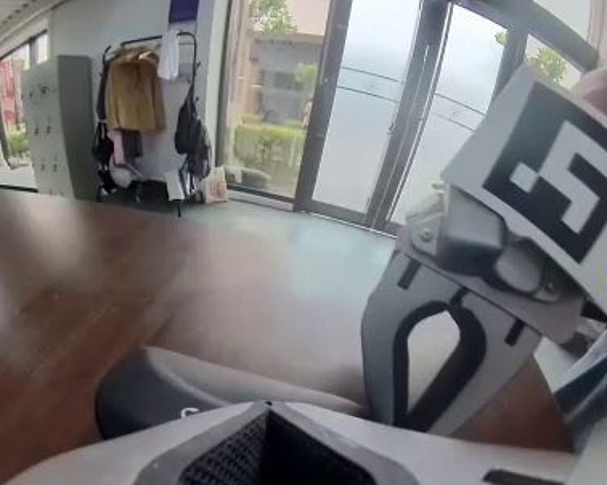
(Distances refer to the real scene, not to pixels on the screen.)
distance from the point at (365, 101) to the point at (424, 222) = 7.8 feet.
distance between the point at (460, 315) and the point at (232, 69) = 8.8 feet.
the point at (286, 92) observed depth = 7.1 feet.
